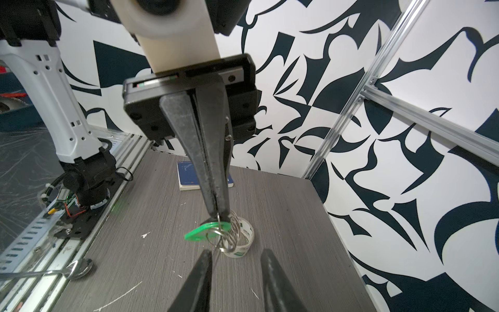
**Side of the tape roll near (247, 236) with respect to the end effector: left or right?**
The answer is right.

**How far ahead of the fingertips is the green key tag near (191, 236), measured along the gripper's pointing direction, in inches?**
Close to 1.1 inches.

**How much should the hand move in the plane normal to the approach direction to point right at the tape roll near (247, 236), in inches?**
Move 1.1 inches to the right and 12.6 inches down.

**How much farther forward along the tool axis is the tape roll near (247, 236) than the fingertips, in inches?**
Roughly 11.2 inches ahead of the tips.

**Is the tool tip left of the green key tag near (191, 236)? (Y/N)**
N

